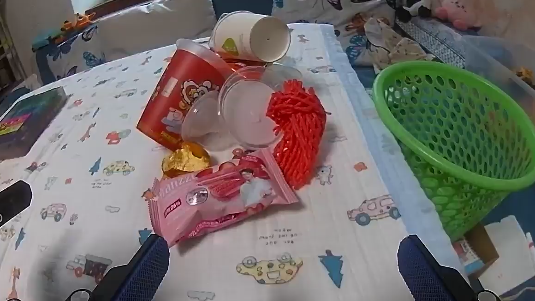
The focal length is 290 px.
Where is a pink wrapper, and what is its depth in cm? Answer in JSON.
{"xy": [189, 206], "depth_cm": 22.3}
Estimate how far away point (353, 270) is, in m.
0.203
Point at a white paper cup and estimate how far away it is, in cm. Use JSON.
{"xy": [243, 35], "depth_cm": 29.0}
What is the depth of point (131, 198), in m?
0.278
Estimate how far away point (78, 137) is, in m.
0.395
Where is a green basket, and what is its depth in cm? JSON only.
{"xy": [471, 147], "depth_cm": 44.4}
